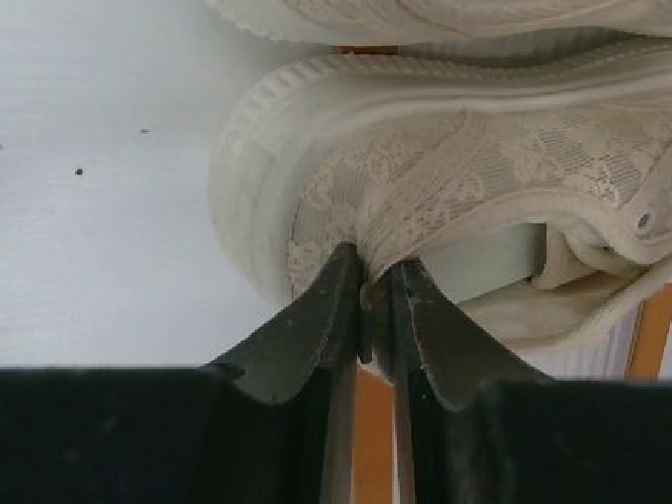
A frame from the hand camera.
Input: Along the direction of approach, how far does the white shoe at (560, 189) lie ahead of the tips? In cm, please. Answer in JSON.
Output: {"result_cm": 1.1}
Input: In this wrist-cam shot, is the white shoe at (560, 189) on the left or the right side of the fingers? Answer in JSON.
Output: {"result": "right"}
